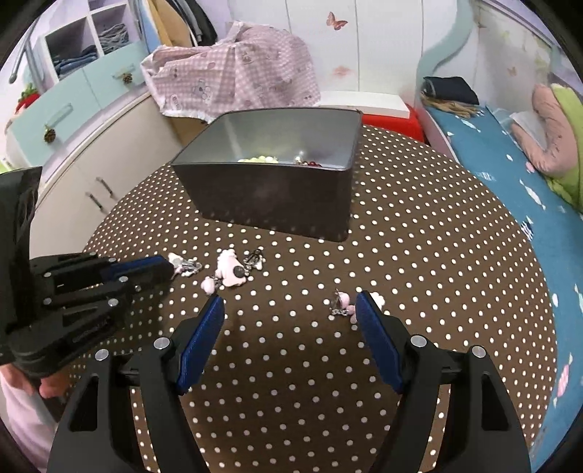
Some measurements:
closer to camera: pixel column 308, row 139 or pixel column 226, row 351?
Pixel column 226, row 351
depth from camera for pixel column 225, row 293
6.4 in
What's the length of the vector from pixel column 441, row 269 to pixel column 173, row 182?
12.3 in
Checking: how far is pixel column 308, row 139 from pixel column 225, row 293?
6.4 in
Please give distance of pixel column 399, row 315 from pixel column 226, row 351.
4.7 in
